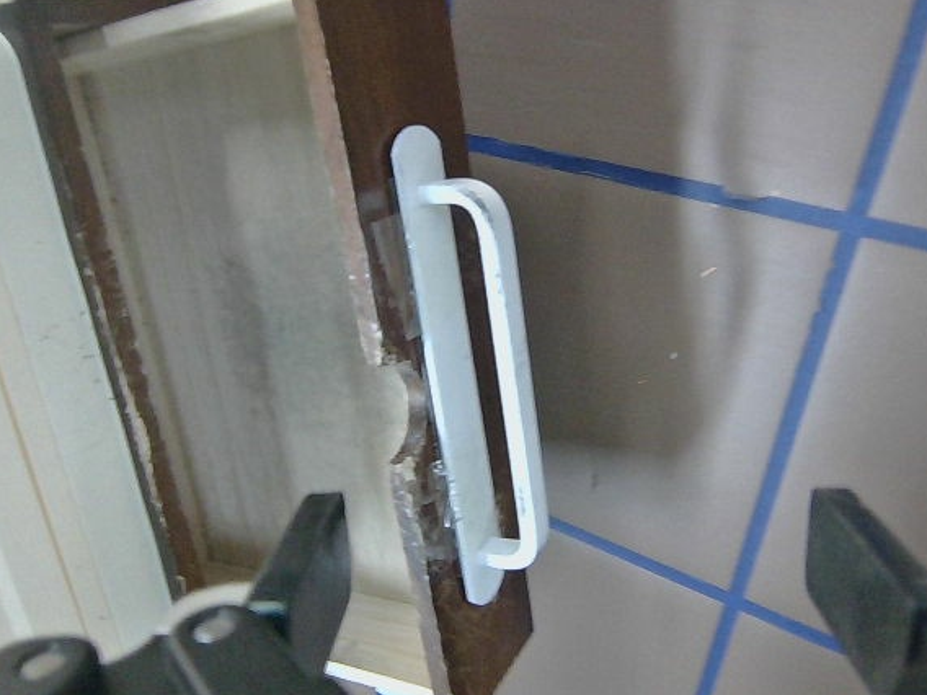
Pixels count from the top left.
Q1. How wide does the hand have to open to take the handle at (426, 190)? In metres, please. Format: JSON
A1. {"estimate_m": 0.039}

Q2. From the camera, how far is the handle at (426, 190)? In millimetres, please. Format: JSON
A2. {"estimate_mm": 280}

